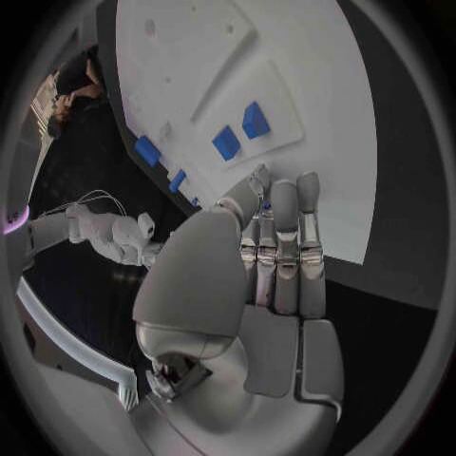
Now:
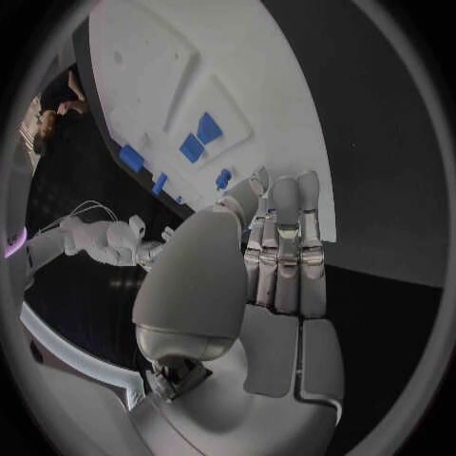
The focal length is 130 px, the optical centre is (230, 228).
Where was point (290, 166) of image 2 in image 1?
[335, 180]
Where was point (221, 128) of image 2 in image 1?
[270, 124]
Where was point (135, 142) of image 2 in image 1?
[154, 133]
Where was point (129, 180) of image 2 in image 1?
[141, 175]
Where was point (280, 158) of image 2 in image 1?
[327, 169]
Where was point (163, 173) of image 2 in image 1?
[182, 170]
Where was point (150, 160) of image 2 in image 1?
[168, 154]
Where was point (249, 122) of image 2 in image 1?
[302, 123]
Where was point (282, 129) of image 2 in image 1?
[337, 138]
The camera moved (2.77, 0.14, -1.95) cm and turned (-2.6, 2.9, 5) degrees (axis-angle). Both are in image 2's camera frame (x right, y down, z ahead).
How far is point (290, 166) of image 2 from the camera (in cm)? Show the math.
Match in image 1: (335, 180)
Lens distortion: too large to triangulate
Estimated depth: about 11.3 cm
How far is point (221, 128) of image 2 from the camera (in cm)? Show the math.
Match in image 1: (270, 124)
Lens distortion: too large to triangulate
Estimated depth: about 10.2 cm
